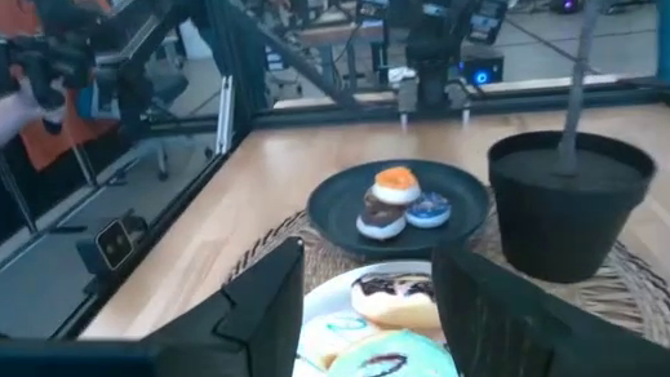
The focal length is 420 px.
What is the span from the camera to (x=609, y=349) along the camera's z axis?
2.30 inches

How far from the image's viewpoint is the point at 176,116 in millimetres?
877

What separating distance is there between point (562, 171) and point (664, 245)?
141 millimetres

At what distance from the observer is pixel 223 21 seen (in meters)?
0.741

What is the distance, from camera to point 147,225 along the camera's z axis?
1.727ft

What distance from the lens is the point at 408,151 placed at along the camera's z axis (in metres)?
0.647

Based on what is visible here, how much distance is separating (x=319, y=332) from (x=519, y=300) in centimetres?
23.9

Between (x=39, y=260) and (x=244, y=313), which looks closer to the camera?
(x=244, y=313)

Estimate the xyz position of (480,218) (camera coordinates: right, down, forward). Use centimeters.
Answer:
(14.1, 2.9, 41.1)

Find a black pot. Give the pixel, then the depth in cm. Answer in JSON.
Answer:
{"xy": [571, 203], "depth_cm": 31.0}

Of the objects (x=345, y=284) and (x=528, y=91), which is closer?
(x=345, y=284)

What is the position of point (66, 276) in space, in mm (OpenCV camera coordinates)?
(-1254, 412, 1923)

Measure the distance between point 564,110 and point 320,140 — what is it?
16.36 inches

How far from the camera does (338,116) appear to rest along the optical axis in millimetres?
795

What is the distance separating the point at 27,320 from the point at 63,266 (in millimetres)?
351

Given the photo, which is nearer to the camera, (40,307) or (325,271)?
(325,271)

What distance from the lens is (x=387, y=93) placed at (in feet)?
2.861

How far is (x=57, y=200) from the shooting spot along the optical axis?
2.468 m
